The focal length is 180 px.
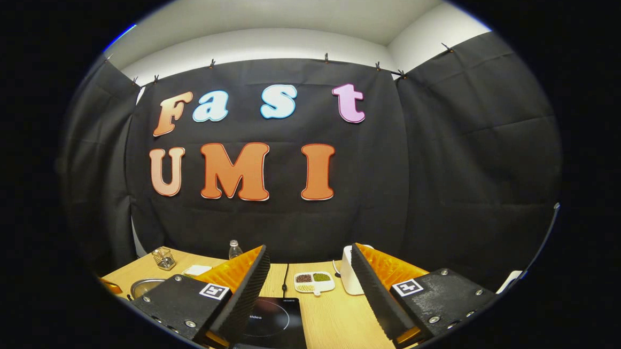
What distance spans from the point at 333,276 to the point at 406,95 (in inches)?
47.94

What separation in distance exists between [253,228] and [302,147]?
0.52 meters

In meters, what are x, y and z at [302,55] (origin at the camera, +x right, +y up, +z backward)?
(-0.049, 0.914, -0.877)

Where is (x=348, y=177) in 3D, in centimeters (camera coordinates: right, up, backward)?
(18.9, -2.0, -84.1)

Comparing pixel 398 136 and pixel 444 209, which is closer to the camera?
pixel 444 209

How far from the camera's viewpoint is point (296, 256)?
0.81m

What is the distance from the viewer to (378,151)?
864 millimetres

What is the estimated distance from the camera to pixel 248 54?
83.3cm

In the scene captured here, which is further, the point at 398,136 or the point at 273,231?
the point at 398,136

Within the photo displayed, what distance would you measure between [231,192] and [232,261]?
0.74 metres

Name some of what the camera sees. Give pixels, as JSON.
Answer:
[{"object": "cooktop", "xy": [273, 321]}]

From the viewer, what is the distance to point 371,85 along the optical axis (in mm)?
880

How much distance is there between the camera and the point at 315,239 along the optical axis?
0.82 metres

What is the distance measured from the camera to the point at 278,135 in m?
0.80

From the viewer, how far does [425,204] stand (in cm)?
75.6

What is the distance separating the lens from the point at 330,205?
0.83m

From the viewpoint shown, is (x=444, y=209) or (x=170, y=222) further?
(x=170, y=222)
